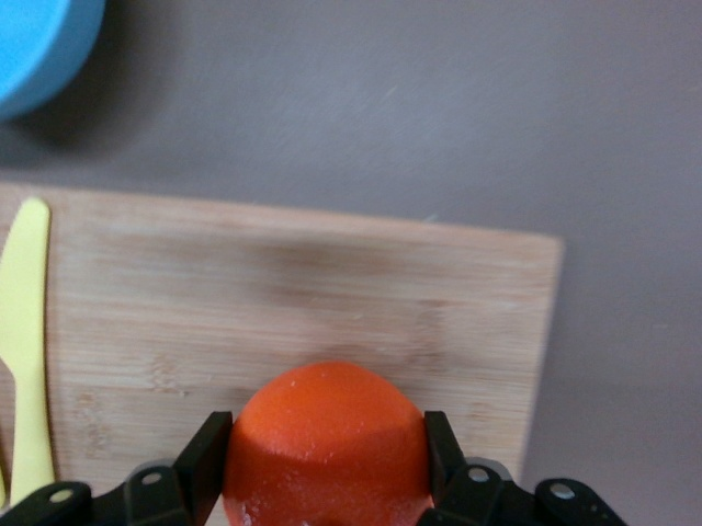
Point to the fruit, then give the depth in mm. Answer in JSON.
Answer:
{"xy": [327, 444], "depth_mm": 128}

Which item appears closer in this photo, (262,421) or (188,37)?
(262,421)

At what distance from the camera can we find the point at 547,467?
9.25 inches

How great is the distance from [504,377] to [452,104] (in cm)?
13.4

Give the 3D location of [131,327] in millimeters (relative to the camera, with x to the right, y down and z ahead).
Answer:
(-102, 27, 193)

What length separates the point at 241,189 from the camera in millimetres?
200

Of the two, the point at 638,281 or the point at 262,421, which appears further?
the point at 638,281

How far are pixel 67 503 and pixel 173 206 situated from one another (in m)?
0.12

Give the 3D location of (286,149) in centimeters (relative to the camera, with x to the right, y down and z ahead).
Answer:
(-3.2, -5.5, 19.8)

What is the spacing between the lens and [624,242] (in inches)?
8.48

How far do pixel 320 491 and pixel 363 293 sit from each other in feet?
0.30

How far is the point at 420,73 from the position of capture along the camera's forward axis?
195mm

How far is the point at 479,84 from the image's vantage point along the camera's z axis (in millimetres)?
198

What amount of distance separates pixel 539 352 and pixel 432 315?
57mm

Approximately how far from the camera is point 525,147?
0.669 ft

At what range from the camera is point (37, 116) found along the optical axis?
188 mm

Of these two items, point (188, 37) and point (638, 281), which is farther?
point (638, 281)

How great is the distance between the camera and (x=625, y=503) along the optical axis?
0.24 m
